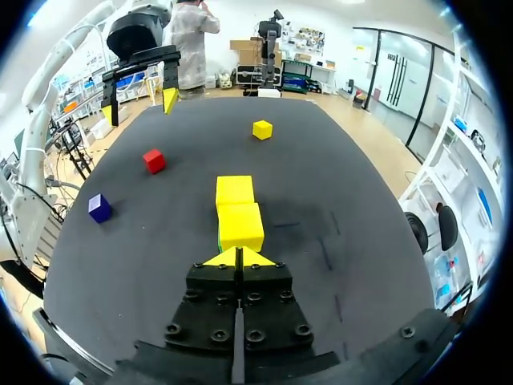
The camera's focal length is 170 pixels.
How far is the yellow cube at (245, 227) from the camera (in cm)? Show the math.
Actual span ≈ 2.9 cm
Opposite edges: (218, 228), (262, 227)
Span in pixels = sqrt((262 - 218)^2 + (228 - 227)^2) = 44 px
Distance = focal length * actual span / span in pixels = 170 * 2.9 / 44 = 11.2 cm
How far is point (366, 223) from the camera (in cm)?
21.2
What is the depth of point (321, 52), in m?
2.970
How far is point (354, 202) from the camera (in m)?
0.241
